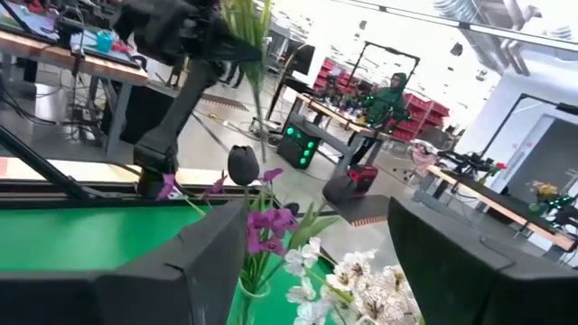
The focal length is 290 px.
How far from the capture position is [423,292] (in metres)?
0.084

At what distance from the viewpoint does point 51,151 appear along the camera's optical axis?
6.147 feet

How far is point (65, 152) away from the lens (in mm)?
1933

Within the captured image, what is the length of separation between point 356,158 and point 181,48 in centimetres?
357.3

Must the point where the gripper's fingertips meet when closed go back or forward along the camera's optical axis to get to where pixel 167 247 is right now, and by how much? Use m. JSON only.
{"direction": "back", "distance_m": 0.043}

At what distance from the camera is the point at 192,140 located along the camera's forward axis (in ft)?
10.704

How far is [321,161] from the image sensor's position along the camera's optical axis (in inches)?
172.61

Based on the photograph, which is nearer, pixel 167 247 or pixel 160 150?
pixel 167 247

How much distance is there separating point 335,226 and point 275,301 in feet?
7.531

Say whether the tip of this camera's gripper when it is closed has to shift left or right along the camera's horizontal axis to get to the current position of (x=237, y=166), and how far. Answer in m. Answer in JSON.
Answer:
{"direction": "left", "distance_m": 0.068}

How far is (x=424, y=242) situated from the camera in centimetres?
8.2

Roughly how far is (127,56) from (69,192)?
1.553 meters

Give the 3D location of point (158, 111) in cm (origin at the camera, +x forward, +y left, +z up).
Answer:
(252.1, 112.0, 42.4)

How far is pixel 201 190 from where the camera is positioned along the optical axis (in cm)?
81.5

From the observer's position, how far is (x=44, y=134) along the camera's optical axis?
201.7 cm

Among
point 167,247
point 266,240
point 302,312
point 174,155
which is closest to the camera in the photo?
point 167,247

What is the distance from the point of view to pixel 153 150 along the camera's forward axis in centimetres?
63.8

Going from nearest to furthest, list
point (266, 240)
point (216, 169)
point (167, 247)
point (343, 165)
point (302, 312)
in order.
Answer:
point (167, 247)
point (302, 312)
point (266, 240)
point (216, 169)
point (343, 165)

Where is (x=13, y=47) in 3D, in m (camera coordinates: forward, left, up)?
(1.360, 1.281, 0.528)

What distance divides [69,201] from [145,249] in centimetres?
18.5

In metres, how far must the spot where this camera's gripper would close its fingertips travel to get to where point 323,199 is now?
3.161

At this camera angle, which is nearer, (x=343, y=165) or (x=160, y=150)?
(x=160, y=150)

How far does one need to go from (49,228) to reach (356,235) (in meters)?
2.570

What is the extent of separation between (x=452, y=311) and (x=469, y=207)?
361.2 centimetres

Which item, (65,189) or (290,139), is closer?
(65,189)

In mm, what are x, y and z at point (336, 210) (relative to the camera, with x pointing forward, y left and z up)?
(3074, -506, -527)

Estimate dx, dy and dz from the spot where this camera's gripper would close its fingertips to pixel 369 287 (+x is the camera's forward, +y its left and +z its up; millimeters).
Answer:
(163, -66, -100)
